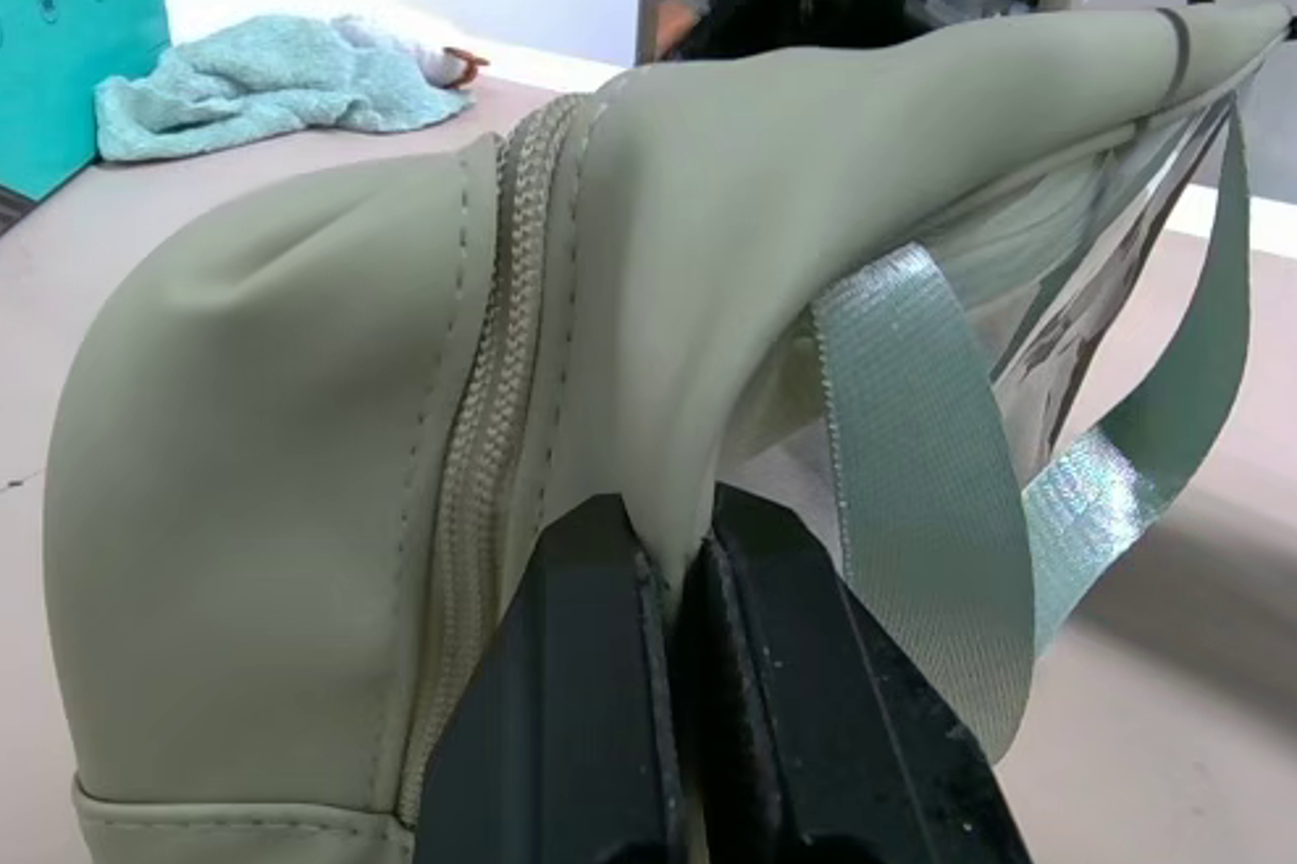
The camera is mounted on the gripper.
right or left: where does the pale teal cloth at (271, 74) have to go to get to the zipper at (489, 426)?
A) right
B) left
A
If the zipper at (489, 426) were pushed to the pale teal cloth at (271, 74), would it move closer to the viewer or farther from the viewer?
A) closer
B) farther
B
